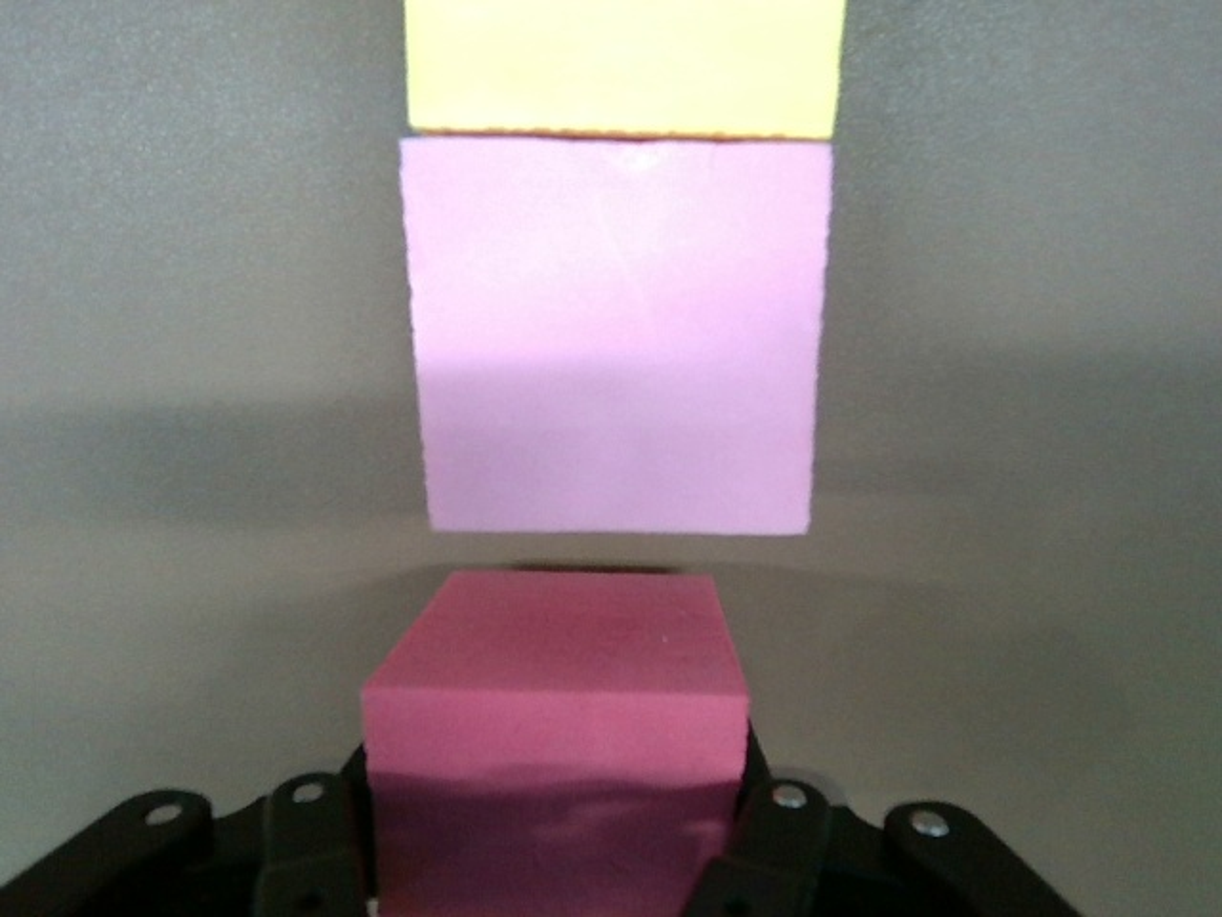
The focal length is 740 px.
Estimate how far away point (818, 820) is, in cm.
10.9
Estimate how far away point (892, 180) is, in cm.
15.7
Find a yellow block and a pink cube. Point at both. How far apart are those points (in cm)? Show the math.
Yellow block: pixel (631, 67), depth ≈ 10.2 cm
Pink cube: pixel (558, 715), depth ≈ 10.9 cm
Gap in the image plane ≈ 9.2 cm
Depth gap = 10.9 - 10.2 = 0.7 cm
Total distance = √(gap in the image plane² + depth gap²) = √(9.2² + 0.7²) = 9.2 cm
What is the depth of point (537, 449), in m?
0.117
